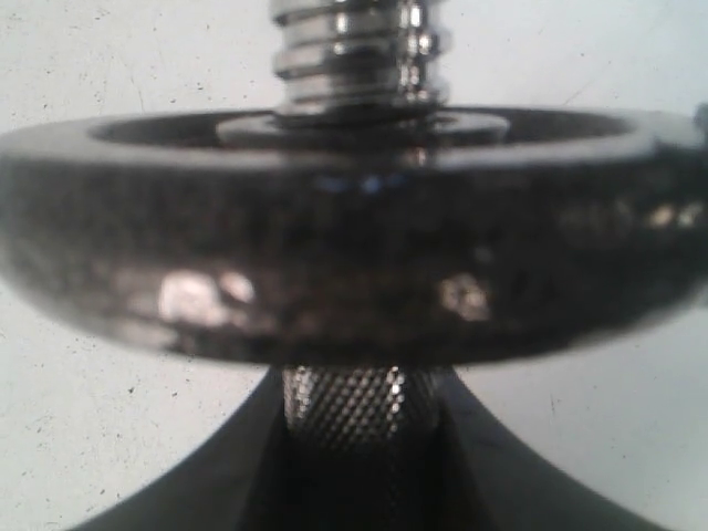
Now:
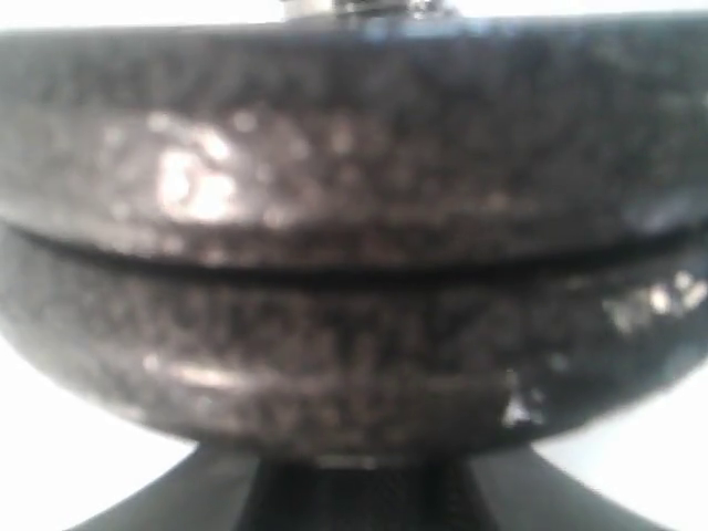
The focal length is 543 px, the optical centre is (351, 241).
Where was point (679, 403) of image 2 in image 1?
out of view
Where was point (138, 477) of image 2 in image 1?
hidden
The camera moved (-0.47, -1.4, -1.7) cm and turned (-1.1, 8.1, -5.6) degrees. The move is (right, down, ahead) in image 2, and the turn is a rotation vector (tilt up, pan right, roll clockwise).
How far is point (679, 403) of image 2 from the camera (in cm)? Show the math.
In image 1: out of view, so can't triangulate
Depth by eye ≈ 21.0 cm
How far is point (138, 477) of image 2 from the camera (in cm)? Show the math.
In image 1: hidden, so can't triangulate
Depth by eye ≈ 19.1 cm
